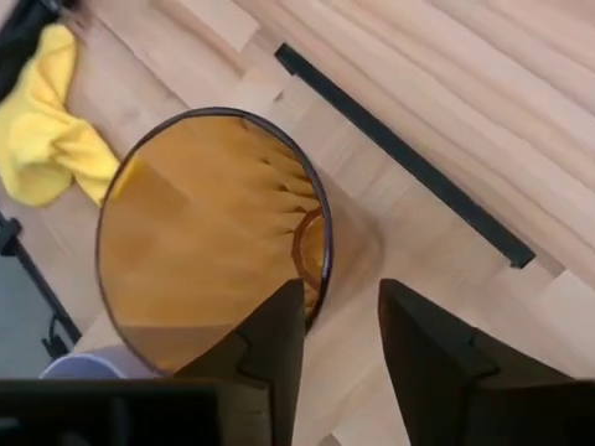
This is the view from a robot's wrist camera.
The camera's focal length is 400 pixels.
Point column 316, row 156 sits 28.5 centimeters from the camera.
Point column 36, row 79 lies at roughly 59.1 centimeters from the camera.
Along the camera's viewing axis, point column 476, row 39 is 39.0 centimeters out.
The camera sees point column 490, row 99 at a depth of 38.1 centimeters.
The distance from the camera to point column 472, row 25 is 39.2 centimeters.
Point column 285, row 340 is at a depth of 7.1 centimeters.
The z-distance from the camera to point column 378, row 402 is 25.9 centimeters.
